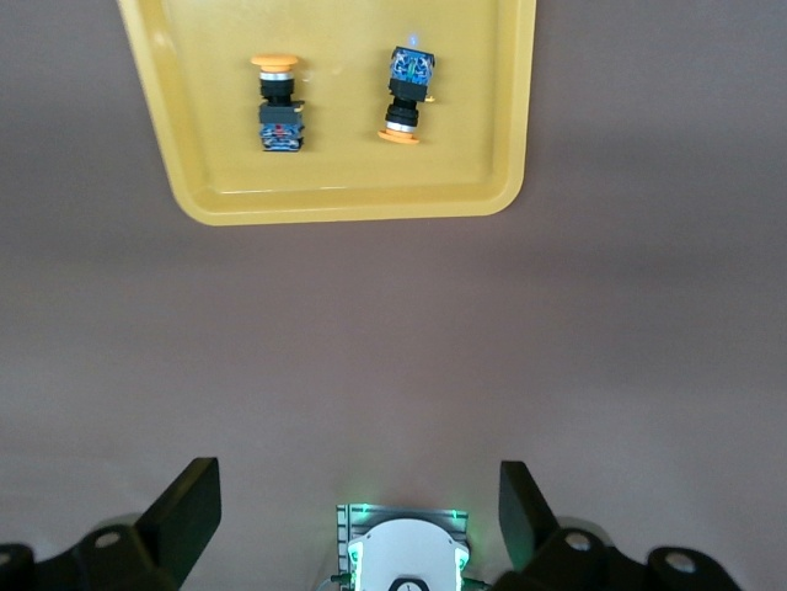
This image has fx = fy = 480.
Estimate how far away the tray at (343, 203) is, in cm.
42.5
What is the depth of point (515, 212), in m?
0.478
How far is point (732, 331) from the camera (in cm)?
53.6
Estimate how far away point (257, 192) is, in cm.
48.1
